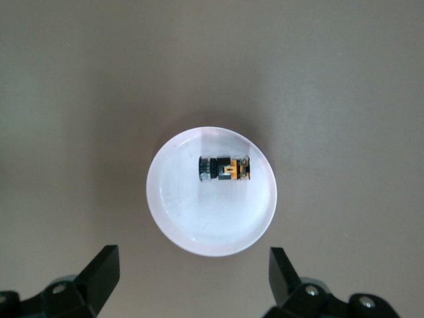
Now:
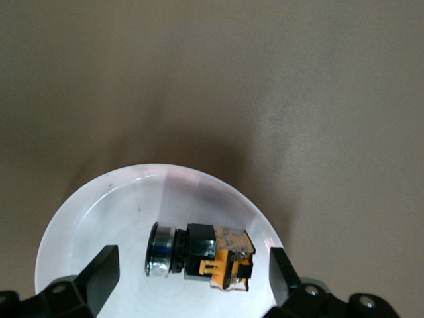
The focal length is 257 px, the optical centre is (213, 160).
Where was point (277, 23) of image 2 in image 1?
[241, 46]
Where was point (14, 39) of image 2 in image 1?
[116, 84]
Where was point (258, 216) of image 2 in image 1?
[252, 146]
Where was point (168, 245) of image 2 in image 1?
[208, 165]
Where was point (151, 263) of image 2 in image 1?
[202, 173]
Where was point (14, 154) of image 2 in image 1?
[124, 141]
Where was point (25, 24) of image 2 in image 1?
[120, 75]
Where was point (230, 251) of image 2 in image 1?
[237, 160]
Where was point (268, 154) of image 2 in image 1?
[251, 113]
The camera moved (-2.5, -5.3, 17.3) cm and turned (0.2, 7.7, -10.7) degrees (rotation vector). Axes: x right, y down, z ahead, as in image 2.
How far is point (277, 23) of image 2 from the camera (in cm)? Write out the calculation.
In image 1: (241, 46)
Lens distortion: small
Without the rotation = (241, 46) rotated by (-0.2, -7.7, 10.7) degrees = (227, 52)
Shift in x = 227 - 277 = -50 px
Pixels from centre = 227 - 213 = 14 px
Depth = (focal length × move right - pixels from centre × move ahead) / shift = (257 × (-2.5) - 14 × 17.3) / (-50) = (-642.5 - 242.2) / (-50) = -884.7 / (-50) = 17.7 cm
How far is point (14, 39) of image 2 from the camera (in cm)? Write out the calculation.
In image 1: (116, 84)
Lens distortion: small
Without the rotation = (116, 84) rotated by (-0.2, -7.7, 10.7) degrees = (92, 60)
Shift in x = 92 - 14 = 78 px
Pixels from centre = 92 - 213 = -121 px
Depth = (focal length × move right - pixels from centre × move ahead) / shift = (257 × (-2.5) - (-121) × 17.3) / 78 = (-642.5 - (-2093.3)) / 78 = 1450.8 / 78 = 18.6 cm
